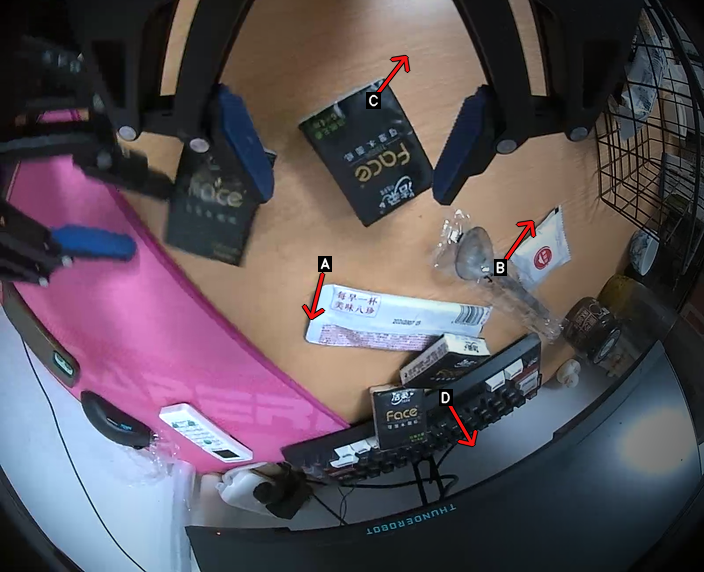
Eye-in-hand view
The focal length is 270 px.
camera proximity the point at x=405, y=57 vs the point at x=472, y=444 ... The point at x=405, y=57.
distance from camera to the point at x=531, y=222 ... 17.9 centimeters.
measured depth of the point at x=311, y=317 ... 17.7 centimeters.
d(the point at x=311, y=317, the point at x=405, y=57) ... 17.2 centimeters.
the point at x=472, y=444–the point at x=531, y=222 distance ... 32.7 centimeters.
